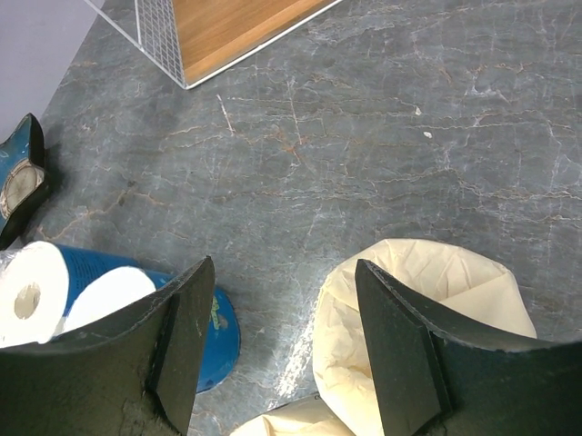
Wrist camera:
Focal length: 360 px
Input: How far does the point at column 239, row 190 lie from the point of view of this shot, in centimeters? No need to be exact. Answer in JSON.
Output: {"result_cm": 39}
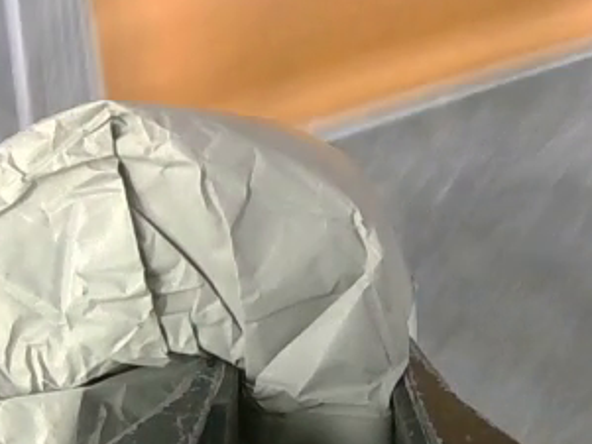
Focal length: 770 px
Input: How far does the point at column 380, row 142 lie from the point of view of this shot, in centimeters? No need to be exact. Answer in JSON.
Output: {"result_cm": 39}
